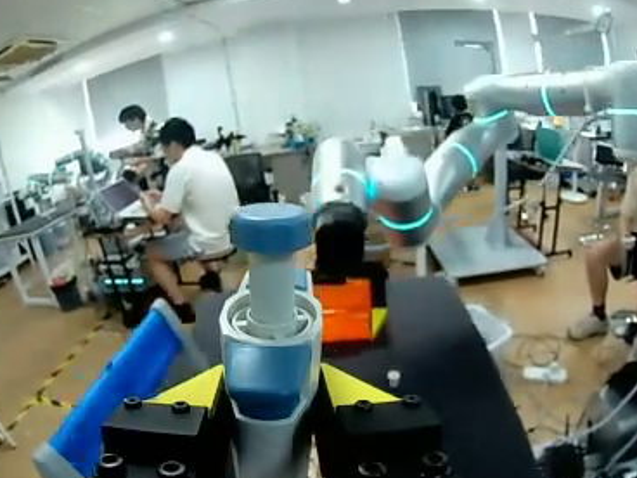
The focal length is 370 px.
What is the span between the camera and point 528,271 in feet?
7.772

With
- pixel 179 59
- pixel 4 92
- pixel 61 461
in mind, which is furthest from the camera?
pixel 179 59

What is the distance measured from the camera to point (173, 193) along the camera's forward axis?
198.9 centimetres

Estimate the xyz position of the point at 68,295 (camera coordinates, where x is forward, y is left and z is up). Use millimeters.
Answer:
(2536, 2068, -493)

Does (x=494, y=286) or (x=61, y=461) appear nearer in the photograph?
(x=61, y=461)

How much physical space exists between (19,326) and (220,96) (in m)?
4.241

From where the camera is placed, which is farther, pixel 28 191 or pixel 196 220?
pixel 28 191

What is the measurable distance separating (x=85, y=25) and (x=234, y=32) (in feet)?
7.944

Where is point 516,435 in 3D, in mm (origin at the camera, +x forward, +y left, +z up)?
(472, -332, -314)

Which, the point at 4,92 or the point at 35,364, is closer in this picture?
the point at 35,364

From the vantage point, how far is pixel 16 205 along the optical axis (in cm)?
364.5

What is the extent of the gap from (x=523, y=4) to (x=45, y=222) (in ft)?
21.639

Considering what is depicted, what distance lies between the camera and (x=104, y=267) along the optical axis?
2725 mm

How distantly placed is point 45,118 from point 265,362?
6471 mm

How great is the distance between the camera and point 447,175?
27.92 inches

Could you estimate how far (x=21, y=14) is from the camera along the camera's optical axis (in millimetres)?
1887

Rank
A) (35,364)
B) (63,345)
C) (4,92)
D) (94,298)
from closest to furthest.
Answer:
(35,364), (63,345), (94,298), (4,92)

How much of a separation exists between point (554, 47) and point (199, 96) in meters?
5.998

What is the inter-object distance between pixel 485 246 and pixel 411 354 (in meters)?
2.182

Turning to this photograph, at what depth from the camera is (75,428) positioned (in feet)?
0.876

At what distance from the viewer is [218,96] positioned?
5.156 metres

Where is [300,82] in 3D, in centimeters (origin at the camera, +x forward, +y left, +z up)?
(507.3, 22.0, 230.2)

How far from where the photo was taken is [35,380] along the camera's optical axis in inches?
67.49
